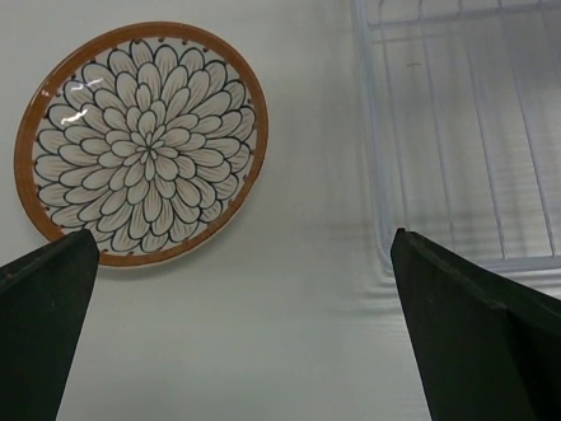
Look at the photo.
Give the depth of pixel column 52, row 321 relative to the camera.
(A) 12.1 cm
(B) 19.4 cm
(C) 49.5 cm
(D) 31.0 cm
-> A
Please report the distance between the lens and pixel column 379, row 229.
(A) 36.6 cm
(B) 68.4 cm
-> A
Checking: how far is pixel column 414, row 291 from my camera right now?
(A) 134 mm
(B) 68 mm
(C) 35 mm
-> A
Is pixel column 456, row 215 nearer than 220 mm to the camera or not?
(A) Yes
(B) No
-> B
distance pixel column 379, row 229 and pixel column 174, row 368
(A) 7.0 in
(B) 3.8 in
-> A
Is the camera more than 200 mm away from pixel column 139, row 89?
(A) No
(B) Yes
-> B
